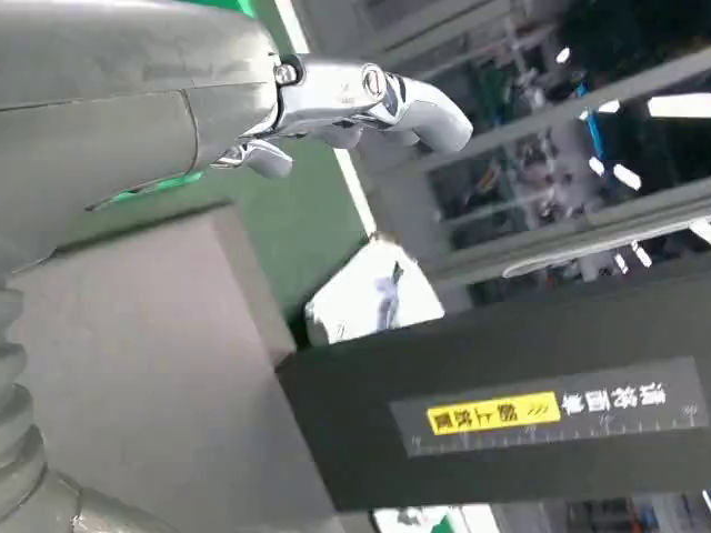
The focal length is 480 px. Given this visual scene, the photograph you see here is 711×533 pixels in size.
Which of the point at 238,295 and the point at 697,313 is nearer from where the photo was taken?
the point at 697,313

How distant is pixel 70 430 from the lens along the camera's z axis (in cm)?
23.3

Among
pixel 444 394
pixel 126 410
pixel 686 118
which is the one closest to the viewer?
pixel 126 410

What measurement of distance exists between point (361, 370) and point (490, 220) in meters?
2.545

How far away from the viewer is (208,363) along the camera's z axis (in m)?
0.336

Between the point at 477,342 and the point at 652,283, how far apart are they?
112mm

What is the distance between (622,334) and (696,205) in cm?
260.6

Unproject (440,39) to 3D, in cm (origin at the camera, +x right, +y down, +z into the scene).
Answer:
(45.0, -120.8, 252.9)

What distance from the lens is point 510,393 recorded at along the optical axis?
1.084ft

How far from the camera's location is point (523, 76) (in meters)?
2.480

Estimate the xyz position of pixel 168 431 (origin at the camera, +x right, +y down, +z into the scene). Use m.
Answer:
(-0.115, 0.101, 0.289)

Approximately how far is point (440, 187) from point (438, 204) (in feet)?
0.351

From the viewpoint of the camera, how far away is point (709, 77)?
2.253 metres

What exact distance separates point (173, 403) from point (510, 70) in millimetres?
2625

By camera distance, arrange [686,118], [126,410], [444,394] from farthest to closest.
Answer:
[686,118], [444,394], [126,410]

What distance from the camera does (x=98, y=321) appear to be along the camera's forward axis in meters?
0.266

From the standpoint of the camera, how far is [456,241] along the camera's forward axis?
286.5 cm

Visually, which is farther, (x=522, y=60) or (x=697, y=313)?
(x=522, y=60)

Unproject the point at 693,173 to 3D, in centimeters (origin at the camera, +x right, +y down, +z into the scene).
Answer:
(169.8, -46.7, 239.4)

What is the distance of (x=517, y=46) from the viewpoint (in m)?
2.445

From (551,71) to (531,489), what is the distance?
255.0 centimetres

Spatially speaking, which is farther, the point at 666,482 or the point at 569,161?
the point at 569,161

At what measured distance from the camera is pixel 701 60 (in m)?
2.233
